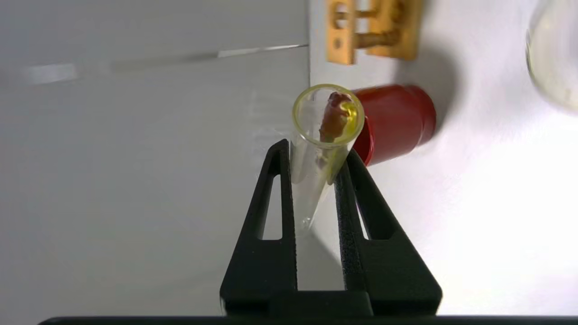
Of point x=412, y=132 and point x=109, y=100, point x=412, y=132 is lower.
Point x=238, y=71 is 120 mm above the tabletop.
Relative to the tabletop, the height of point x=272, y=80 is 66 mm.
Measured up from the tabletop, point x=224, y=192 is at 173 mm.
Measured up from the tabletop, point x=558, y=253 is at 0 mm.
